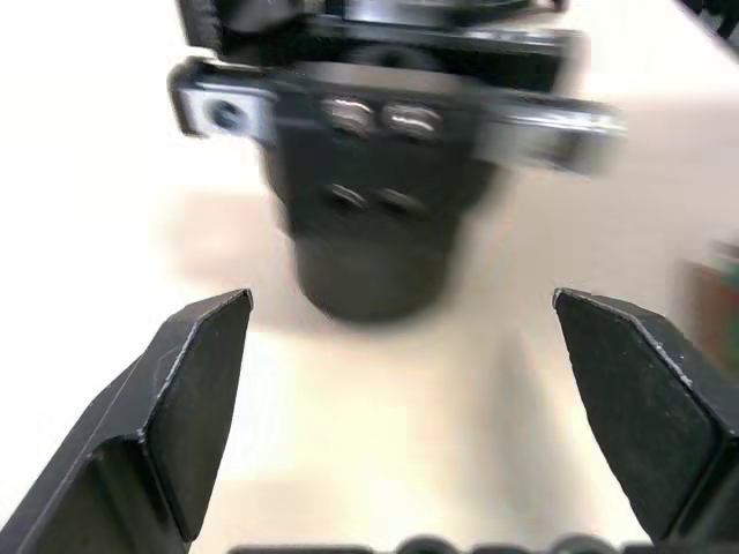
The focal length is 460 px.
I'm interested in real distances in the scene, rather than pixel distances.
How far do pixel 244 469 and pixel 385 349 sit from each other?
0.043m

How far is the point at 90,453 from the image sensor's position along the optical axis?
5.6 centimetres

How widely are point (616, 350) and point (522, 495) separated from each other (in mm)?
36

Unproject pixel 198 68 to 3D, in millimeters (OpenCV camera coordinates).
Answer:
(-34, -41, 92)

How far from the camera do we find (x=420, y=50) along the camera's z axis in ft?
0.288

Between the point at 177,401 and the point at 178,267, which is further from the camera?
the point at 178,267

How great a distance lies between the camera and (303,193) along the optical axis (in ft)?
0.309

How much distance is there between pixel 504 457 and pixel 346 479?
0.034 m

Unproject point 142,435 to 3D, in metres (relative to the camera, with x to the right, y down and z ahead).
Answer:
(-0.029, 0.021, 0.058)

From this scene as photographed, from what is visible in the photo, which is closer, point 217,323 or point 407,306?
point 217,323

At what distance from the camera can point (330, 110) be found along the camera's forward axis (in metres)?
0.080

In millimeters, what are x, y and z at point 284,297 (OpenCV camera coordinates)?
(-23, 7, 125)

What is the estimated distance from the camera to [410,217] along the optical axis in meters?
0.093

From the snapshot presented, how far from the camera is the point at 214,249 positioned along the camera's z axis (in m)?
0.132

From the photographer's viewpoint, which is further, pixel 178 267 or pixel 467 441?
pixel 178 267

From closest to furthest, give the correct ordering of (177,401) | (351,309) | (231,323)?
(177,401), (231,323), (351,309)

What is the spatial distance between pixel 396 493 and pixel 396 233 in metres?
0.054

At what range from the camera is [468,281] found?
127 mm

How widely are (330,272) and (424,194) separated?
0.036 m

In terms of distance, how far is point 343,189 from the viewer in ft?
0.296

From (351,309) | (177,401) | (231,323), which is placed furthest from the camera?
(351,309)

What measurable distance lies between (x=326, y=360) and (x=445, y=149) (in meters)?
0.059

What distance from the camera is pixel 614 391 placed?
3.11 inches
